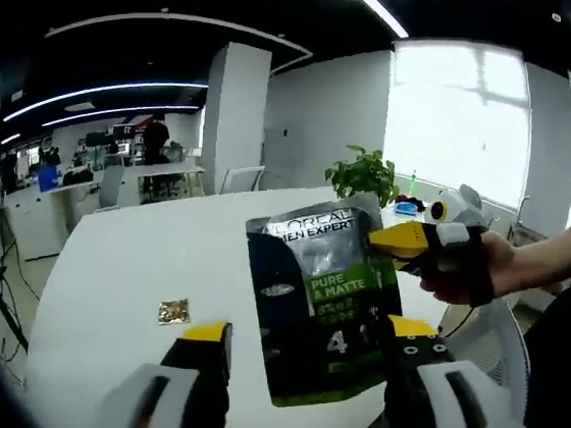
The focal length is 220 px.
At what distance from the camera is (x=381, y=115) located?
2303 mm

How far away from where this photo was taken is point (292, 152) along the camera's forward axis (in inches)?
137.24

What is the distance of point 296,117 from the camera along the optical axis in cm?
332.0

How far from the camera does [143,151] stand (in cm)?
346.5

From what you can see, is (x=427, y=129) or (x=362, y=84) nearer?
(x=427, y=129)

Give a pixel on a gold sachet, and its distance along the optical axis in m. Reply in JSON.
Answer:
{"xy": [173, 311], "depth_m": 0.343}

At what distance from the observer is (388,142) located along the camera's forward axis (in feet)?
7.702

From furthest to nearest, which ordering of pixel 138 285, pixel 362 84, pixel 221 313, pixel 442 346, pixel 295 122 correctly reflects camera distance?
1. pixel 295 122
2. pixel 362 84
3. pixel 138 285
4. pixel 221 313
5. pixel 442 346

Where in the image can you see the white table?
[106,274]

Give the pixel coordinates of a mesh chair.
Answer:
(494, 335)

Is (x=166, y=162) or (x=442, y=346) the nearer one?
(x=442, y=346)

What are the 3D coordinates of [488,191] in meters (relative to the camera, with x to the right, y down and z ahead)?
(2.117, -0.276, 1.494)

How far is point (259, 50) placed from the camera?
257.5 centimetres

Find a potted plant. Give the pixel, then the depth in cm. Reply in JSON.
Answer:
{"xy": [364, 172], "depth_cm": 96.7}

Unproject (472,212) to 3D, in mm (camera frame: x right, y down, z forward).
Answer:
(216, -5, 180)

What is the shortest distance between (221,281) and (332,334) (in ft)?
1.237

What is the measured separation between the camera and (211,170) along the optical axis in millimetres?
2883

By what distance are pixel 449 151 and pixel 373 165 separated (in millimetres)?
1643

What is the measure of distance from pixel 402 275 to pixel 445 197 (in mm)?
382

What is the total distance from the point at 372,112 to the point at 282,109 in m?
1.714

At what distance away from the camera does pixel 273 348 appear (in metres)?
0.133
